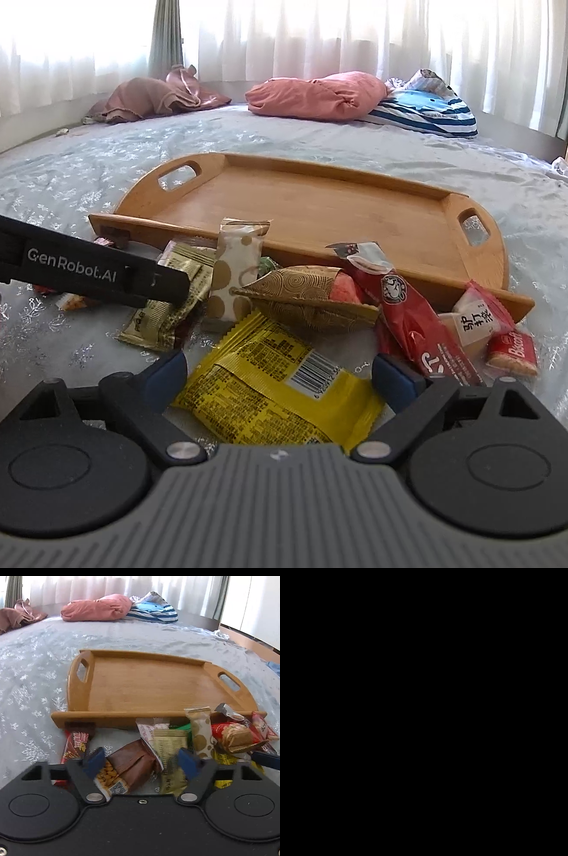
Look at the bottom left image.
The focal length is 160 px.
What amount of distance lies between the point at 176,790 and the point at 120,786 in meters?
0.055

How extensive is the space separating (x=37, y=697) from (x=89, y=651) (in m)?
0.184

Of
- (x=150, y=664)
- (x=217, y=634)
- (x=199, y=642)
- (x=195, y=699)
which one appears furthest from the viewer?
(x=217, y=634)

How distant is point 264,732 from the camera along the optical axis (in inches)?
8.27

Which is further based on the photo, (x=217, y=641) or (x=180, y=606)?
(x=180, y=606)

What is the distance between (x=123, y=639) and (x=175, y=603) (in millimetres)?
1301

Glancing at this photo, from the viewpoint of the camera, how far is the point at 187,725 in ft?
0.642

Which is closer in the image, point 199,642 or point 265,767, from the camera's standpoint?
point 265,767

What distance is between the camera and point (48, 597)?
1.087 m

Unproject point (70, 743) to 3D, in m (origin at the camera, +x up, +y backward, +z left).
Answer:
(-0.029, -0.157, 0.073)

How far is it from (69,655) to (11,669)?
0.157 metres

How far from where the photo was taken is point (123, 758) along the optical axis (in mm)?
153

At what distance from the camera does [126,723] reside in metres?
0.194

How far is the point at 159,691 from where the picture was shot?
0.924ft

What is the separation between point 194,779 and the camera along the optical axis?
0.074m

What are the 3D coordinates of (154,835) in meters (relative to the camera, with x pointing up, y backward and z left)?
(-0.039, -0.041, -0.004)

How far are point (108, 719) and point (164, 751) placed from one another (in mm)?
74

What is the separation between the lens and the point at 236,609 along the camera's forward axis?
3.529ft

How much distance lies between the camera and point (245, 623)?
101.1 centimetres

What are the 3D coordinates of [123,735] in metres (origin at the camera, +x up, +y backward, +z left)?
(-0.024, -0.193, 0.019)

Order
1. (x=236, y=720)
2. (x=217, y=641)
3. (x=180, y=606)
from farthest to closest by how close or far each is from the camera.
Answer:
(x=180, y=606) > (x=217, y=641) > (x=236, y=720)

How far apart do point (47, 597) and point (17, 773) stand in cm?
177.4

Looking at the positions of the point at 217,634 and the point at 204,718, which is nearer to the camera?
the point at 204,718
